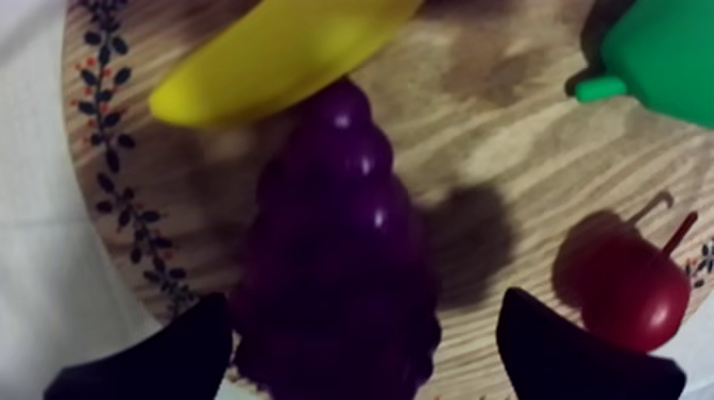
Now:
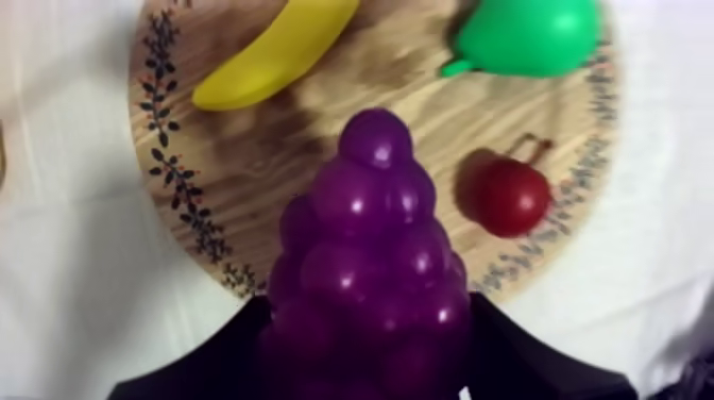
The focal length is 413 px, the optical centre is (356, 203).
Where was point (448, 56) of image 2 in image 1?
[584, 64]
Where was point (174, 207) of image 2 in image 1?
[135, 261]
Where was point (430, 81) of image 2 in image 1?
[554, 101]
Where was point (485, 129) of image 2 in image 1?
[614, 182]
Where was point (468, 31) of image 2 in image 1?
[632, 33]
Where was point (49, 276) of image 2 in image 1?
out of view
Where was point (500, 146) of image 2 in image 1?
[628, 209]
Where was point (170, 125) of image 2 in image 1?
[122, 139]
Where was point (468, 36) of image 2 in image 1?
[632, 42]
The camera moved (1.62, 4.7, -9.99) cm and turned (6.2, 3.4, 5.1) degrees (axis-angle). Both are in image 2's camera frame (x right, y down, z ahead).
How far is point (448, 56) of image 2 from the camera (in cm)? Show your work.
In image 1: (584, 64)
Lens distortion: too large to triangulate
Estimated depth ~ 24.1 cm
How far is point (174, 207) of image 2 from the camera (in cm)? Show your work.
In image 1: (135, 261)
Lens distortion: too large to triangulate
Estimated depth ~ 24.8 cm
